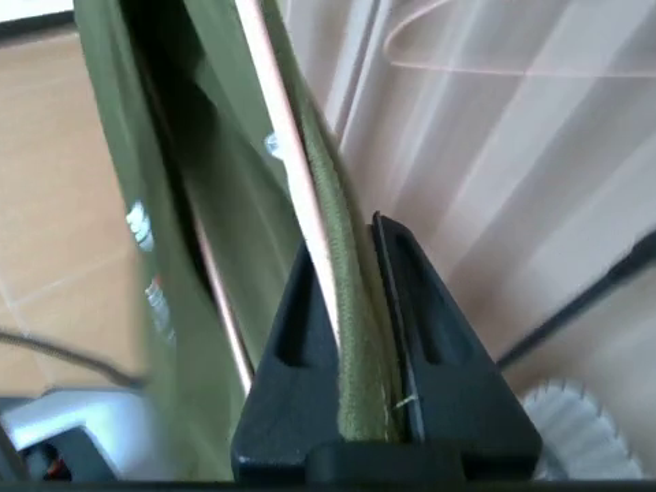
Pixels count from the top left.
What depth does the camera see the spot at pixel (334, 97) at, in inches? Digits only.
38.3
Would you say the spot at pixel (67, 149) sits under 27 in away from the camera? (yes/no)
No.
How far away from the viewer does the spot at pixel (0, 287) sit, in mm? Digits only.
1174
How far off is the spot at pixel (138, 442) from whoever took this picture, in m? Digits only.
0.783
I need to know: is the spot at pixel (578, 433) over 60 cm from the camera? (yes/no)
Yes.
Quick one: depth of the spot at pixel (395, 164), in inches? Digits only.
38.8
